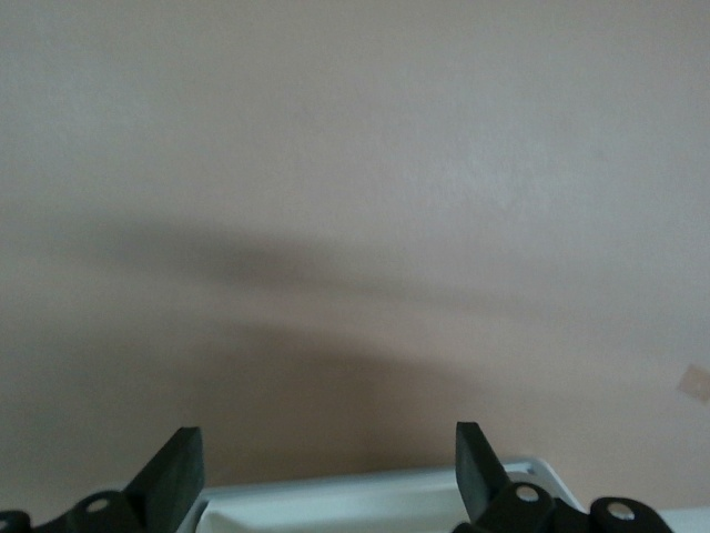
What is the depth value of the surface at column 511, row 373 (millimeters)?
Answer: approximately 331 millimeters
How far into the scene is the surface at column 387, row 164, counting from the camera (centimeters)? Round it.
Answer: approximately 31 centimeters
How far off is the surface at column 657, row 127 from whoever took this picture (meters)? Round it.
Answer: approximately 0.30 meters
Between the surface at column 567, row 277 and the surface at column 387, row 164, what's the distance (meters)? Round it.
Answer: approximately 0.16 meters
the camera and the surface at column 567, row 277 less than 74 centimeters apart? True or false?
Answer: true
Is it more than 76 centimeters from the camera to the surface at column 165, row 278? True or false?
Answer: false
